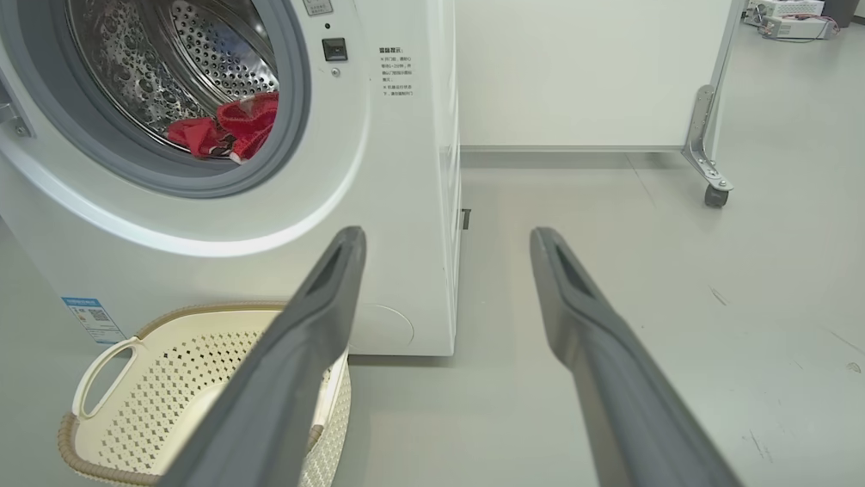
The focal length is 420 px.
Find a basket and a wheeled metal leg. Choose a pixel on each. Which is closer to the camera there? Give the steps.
Basket: at (119, 440), depth ≈ 45.3 cm
Wheeled metal leg: at (720, 187), depth ≈ 86.3 cm
Comparison: 45.3 < 86.3
Closer to the camera: basket
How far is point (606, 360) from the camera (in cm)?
6.8
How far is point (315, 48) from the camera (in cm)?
38.0
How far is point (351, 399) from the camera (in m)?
0.563
